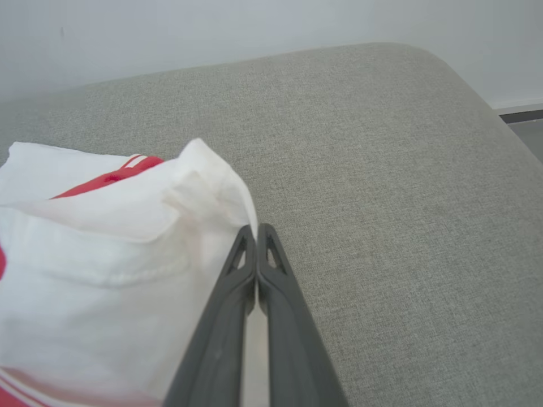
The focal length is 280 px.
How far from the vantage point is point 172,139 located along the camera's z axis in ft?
0.784

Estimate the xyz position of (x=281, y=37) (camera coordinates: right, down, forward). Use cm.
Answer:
(1.7, -26.4, 45.9)

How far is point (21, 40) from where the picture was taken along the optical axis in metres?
0.389

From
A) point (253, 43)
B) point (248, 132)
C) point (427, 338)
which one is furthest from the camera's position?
point (253, 43)

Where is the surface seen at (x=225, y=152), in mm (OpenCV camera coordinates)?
(-37, -41, 230)

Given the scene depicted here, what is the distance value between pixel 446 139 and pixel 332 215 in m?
0.138

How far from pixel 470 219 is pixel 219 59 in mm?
427

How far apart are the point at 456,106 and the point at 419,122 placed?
59 millimetres

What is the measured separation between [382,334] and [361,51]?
12.49 inches

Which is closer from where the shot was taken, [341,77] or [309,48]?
[341,77]

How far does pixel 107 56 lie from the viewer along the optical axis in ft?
1.413

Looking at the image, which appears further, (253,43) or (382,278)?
(253,43)

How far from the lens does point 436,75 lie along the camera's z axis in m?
0.321

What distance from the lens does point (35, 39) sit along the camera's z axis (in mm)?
391

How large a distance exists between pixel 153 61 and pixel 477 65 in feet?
1.983

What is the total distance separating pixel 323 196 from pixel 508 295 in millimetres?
135

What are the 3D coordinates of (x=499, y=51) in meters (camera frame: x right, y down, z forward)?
(0.439, -0.292, 0.544)

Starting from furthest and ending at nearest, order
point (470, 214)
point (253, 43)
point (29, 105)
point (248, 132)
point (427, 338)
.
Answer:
point (253, 43)
point (29, 105)
point (248, 132)
point (470, 214)
point (427, 338)

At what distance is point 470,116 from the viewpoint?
27.5cm

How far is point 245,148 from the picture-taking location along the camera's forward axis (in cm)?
23.3

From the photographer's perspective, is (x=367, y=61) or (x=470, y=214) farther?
(x=367, y=61)

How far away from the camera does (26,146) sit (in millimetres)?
230

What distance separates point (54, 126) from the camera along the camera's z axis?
10.07 inches
